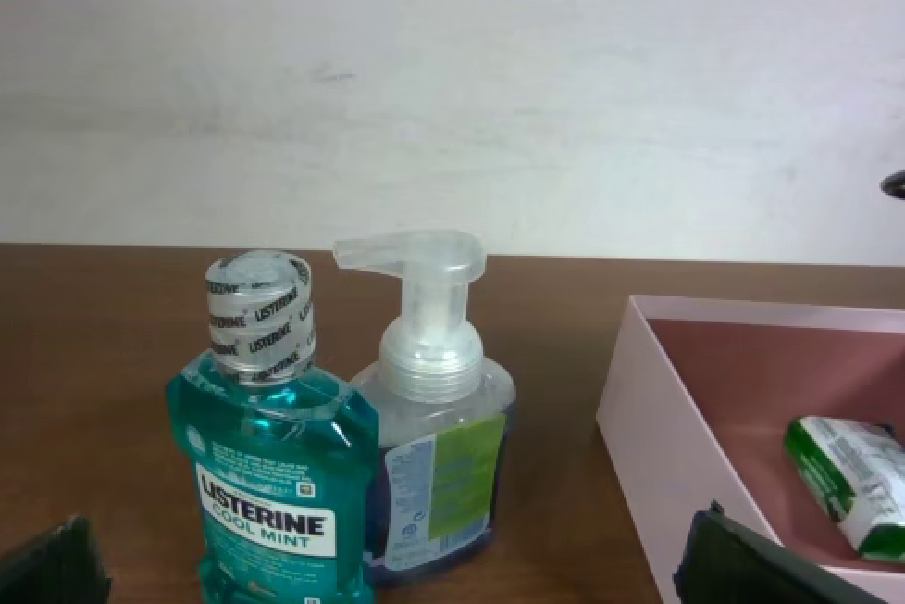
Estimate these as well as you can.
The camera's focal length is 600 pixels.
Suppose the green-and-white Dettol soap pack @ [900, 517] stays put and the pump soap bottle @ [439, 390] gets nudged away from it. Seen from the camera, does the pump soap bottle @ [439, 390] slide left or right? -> Left.
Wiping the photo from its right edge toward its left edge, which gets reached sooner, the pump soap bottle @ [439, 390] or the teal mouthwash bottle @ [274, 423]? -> The pump soap bottle.
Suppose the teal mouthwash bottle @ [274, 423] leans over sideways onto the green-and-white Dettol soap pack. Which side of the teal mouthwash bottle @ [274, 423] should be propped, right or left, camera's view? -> Right.
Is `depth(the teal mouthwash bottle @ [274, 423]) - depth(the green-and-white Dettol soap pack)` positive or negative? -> Negative.
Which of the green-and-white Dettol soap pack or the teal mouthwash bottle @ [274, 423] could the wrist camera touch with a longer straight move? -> The green-and-white Dettol soap pack.
